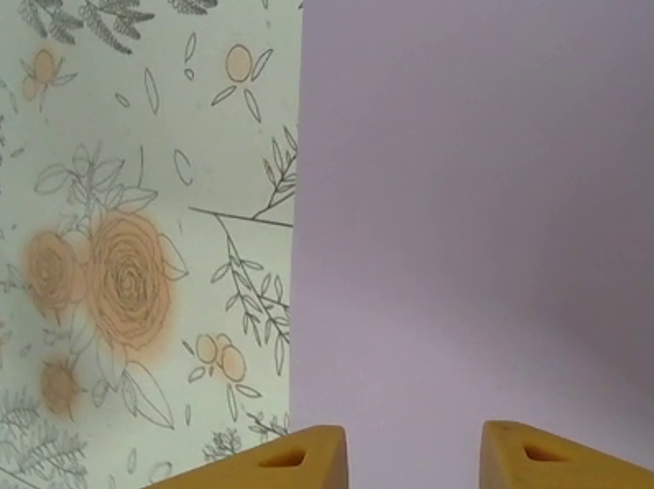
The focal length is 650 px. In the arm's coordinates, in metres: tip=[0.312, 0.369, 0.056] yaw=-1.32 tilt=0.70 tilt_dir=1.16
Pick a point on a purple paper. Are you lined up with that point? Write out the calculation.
Purple paper: pixel (549, 23)
Spot straight below the gripper: (526, 389)
Error right in the image ~ 0.005 m
Error up in the image ~ 0.069 m
Image right, in the arm's axes = (cos(yaw), sin(yaw)) = (cos(-1.32), sin(-1.32)) = (0.248, -0.969)
Image up, in the arm's axes = (-sin(yaw), cos(yaw)) = (0.969, 0.248)
Move = error right * image right + error up * image up = 0.005 * (0.248, -0.969) + 0.069 * (0.969, 0.248) = (0.068, 0.012) m
Goal = tip + move = (0.312, 0.369) + (0.068, 0.012) = (0.380, 0.381) m
Length of the move = sqrt(0.068**2 + 0.012**2) = 0.069 m
Lined up (within 0.02 m)? 0.069 >= 0.02, so no
